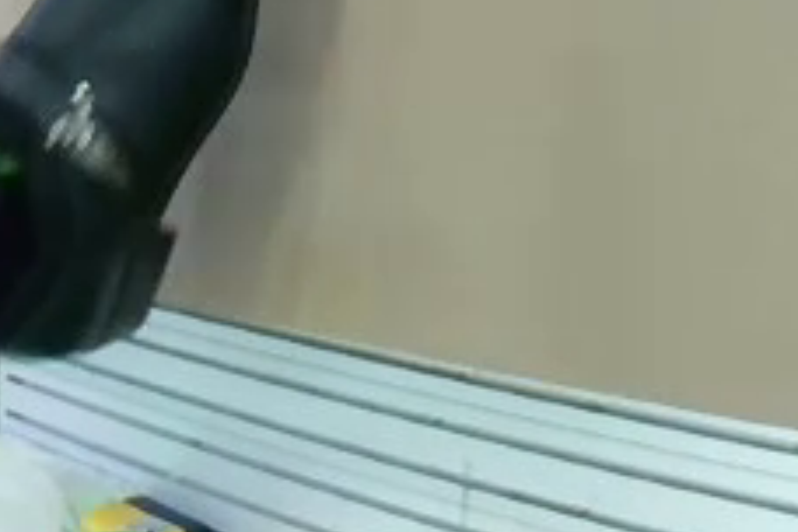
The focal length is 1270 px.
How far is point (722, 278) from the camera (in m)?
0.47
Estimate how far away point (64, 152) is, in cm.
51.0
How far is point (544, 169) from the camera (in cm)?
51.9
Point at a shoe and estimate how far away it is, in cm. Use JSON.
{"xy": [92, 106], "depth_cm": 51.5}
